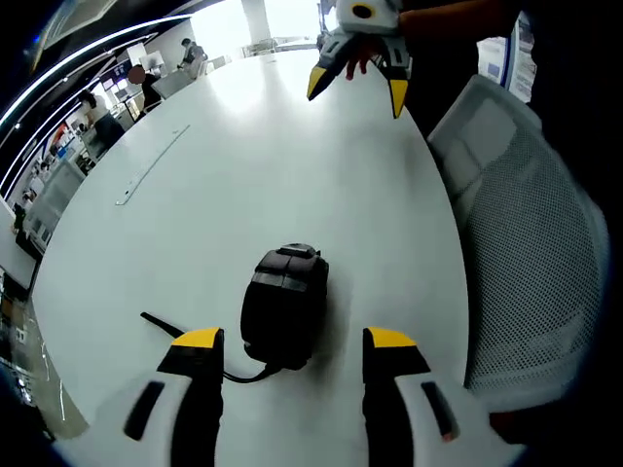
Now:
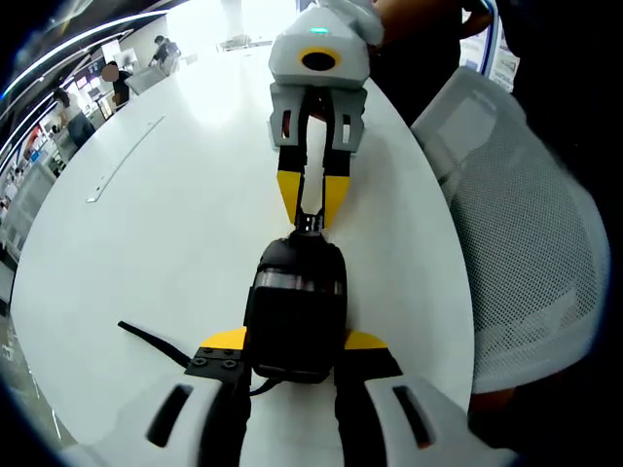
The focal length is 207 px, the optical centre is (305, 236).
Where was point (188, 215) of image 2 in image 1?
[211, 223]
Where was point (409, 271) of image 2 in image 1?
[408, 285]
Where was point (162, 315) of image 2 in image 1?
[182, 309]
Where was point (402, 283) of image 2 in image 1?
[399, 296]
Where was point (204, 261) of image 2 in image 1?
[223, 264]
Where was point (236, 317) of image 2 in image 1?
hidden
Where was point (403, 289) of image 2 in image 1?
[400, 301]
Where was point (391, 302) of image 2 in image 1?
[387, 313]
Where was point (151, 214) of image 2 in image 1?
[177, 220]
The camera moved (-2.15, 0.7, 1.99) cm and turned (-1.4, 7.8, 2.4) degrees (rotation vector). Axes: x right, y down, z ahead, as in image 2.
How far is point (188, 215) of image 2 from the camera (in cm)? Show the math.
Same point in image 1: (211, 223)
Lens distortion: too large to triangulate
Estimated depth ≈ 21.1 cm
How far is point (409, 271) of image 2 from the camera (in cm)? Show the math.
Same point in image 1: (408, 285)
Lens distortion: too large to triangulate
Estimated depth ≈ 18.1 cm
